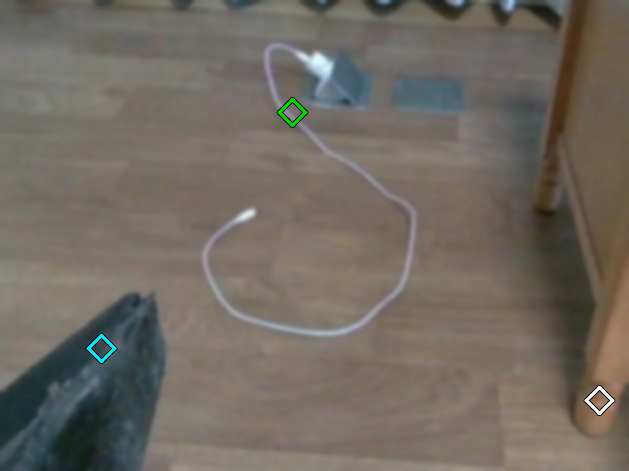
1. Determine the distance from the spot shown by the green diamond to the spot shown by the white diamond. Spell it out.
seven hundred eight millimetres
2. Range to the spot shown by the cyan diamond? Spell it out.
eighty-seven millimetres
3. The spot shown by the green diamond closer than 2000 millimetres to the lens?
yep
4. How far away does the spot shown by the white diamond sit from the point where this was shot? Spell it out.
six hundred seventy-seven millimetres
